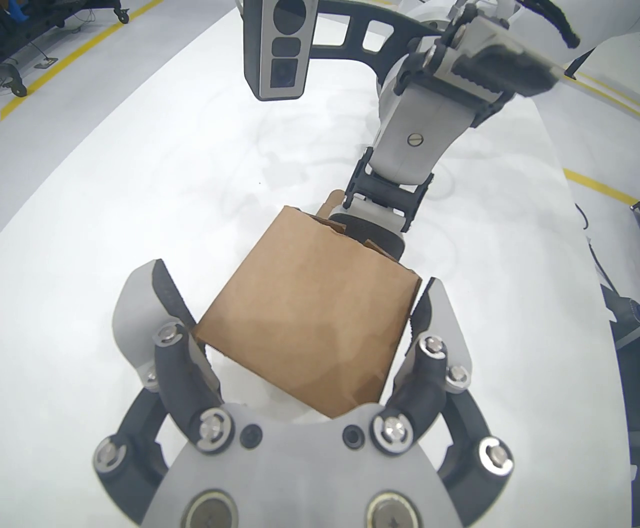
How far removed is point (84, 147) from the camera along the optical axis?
225mm

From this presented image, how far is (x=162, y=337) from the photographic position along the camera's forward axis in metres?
0.074

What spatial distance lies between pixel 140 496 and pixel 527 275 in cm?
32.8

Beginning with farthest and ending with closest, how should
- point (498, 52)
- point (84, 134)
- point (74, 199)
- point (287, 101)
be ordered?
point (84, 134)
point (287, 101)
point (74, 199)
point (498, 52)

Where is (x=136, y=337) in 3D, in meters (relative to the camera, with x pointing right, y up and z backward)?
(-0.054, -0.022, -0.074)

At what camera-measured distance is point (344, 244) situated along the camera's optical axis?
12.2cm

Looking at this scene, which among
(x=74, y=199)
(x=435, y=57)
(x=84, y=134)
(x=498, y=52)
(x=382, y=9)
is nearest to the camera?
(x=498, y=52)

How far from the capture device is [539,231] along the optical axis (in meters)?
0.265

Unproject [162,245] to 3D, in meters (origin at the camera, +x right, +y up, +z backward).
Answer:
(-0.117, 0.018, -0.193)

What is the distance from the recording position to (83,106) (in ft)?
3.642

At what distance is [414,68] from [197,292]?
0.187m

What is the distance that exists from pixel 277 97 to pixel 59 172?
0.223 m

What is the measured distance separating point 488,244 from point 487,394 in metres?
0.148

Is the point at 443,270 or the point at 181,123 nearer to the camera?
the point at 443,270

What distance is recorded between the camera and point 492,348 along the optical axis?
19.5cm

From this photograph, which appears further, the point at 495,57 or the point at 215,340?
the point at 215,340

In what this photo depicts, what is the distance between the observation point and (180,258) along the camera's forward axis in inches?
7.48

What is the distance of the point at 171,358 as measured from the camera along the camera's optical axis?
0.229ft

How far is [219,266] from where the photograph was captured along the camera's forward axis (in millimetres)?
192

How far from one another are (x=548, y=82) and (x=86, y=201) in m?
0.296

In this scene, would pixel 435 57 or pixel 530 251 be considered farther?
pixel 530 251

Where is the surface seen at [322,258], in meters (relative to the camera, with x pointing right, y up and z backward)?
(0.008, 0.005, -0.119)

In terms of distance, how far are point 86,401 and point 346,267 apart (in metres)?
0.182
